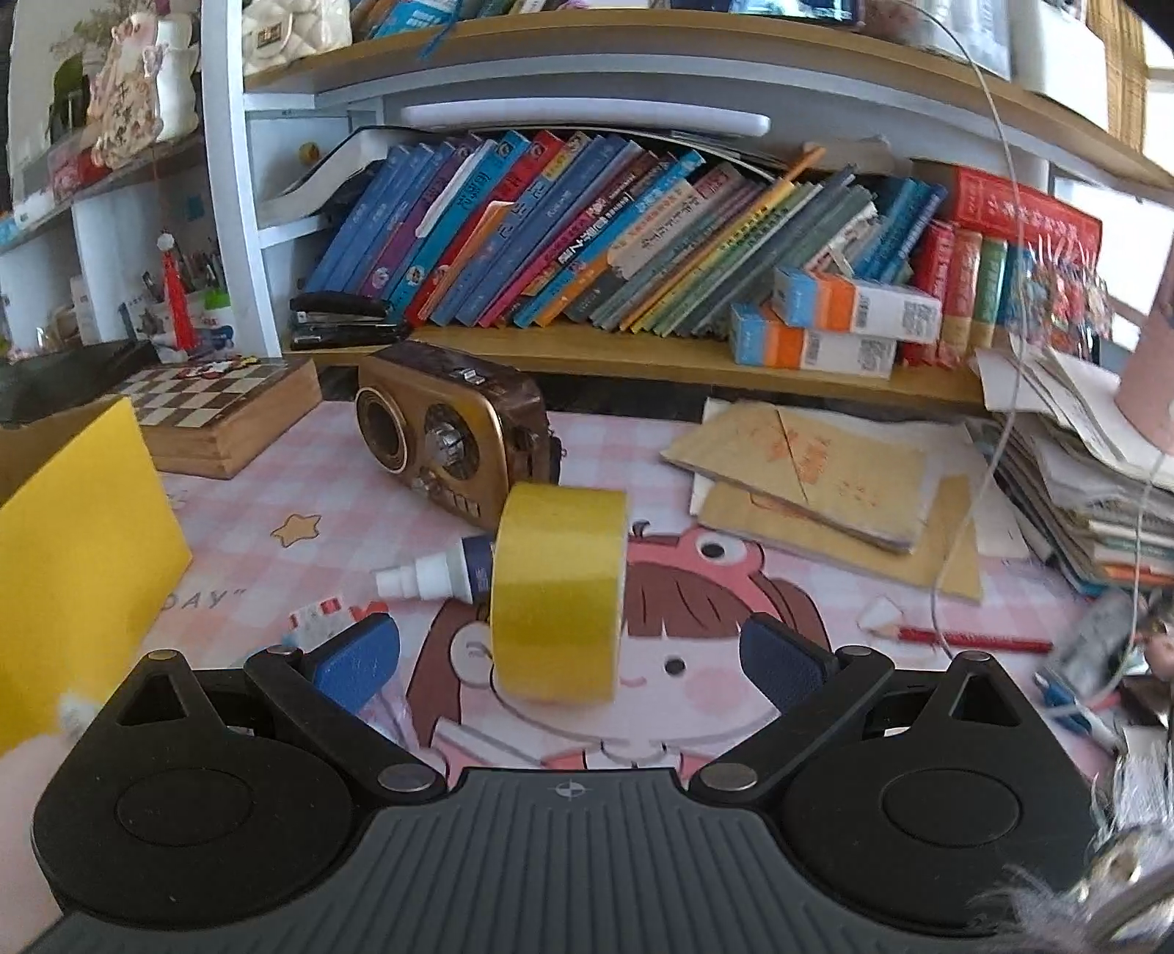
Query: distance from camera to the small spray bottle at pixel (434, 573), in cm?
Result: Around 25.9 centimeters.
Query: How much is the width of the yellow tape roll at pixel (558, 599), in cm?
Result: I'd say 4.4 centimeters.
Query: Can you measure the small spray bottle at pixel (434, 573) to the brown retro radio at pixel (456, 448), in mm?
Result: Roughly 72 millimeters in a straight line.
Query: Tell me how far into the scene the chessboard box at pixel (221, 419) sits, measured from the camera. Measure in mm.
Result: I'd estimate 369 millimeters.
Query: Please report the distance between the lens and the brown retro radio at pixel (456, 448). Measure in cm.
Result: Maybe 29.4 centimeters.
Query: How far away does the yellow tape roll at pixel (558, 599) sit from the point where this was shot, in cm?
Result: Looks like 17.6 centimeters.
